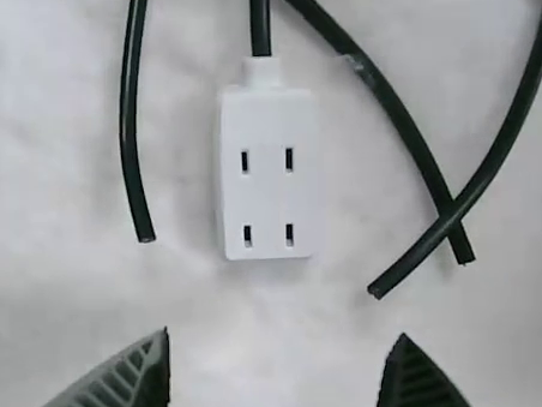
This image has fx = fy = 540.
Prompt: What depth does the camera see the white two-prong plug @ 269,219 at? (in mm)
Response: Maybe 168 mm.

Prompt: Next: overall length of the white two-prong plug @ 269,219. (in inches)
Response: It comes to about 2.4 in.

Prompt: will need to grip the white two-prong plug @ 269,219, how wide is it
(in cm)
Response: Somewhere near 3.0 cm.

